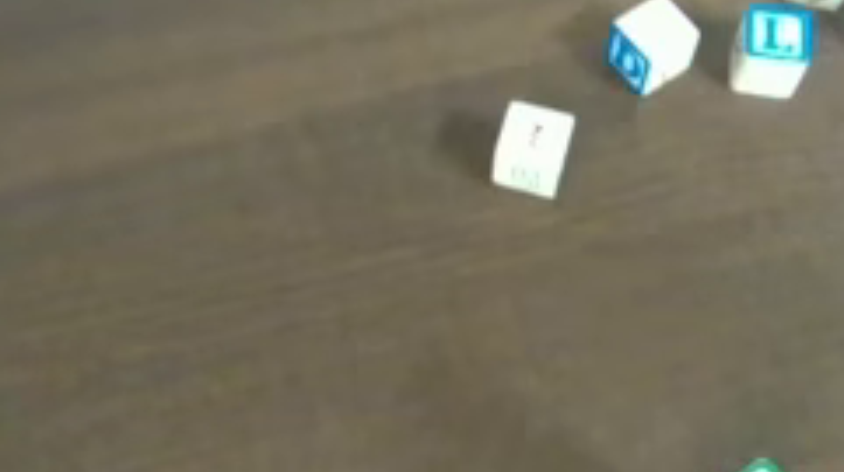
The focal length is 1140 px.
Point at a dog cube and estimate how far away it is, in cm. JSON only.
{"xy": [653, 36], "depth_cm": 54.1}
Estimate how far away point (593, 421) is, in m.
0.499
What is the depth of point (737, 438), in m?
0.498
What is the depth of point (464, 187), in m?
0.542
